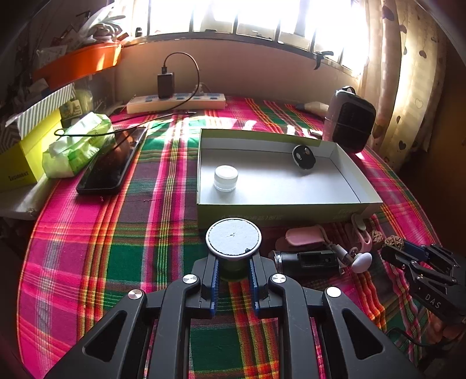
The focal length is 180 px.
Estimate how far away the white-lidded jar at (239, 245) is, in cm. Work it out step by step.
True size ≈ 3.0 cm
Opposite edges: (215, 256), (261, 237)
Size in pixels = √((261 − 215)² + (256 − 237)²) = 50 px
Distance = focal length × true size ÷ size in pixels = 180 × 3.0 ÷ 50 = 10.8 cm
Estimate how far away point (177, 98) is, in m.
0.38
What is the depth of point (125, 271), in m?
0.13
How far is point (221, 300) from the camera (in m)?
0.13
